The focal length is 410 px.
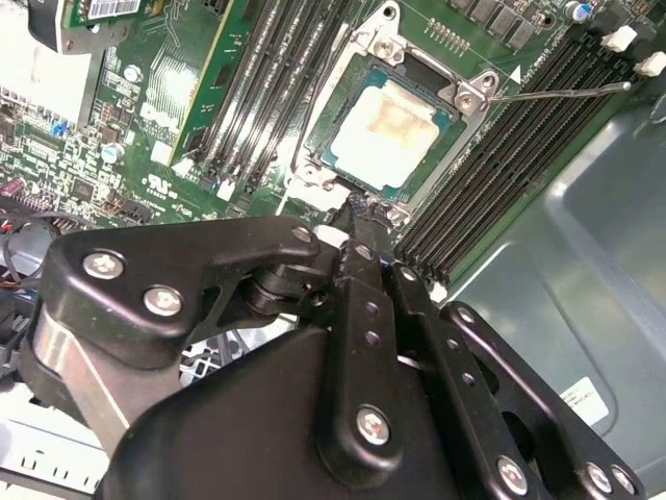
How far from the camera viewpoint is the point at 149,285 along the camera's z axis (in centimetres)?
7.0

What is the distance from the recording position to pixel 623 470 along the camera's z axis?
0.086 meters

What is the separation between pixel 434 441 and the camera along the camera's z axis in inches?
2.91

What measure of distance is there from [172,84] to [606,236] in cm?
21.2

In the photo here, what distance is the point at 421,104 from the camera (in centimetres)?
19.5

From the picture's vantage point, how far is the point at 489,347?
10.8cm

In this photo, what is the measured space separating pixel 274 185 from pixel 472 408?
17.5 cm

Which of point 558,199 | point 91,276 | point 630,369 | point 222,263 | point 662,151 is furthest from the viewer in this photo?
point 558,199

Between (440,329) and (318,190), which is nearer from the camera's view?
(440,329)

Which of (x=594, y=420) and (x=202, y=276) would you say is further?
(x=594, y=420)

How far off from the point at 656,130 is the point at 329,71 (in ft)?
0.485

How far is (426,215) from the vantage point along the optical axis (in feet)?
0.757

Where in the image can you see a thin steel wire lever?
[562,94]

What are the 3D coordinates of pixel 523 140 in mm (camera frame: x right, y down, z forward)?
(97, -54, 206)

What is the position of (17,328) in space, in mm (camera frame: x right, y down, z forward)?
(-164, 42, 213)

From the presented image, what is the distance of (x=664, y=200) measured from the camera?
161 millimetres

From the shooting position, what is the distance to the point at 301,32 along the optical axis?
0.184 meters

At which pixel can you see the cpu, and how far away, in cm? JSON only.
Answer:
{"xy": [390, 130], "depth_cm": 20.0}
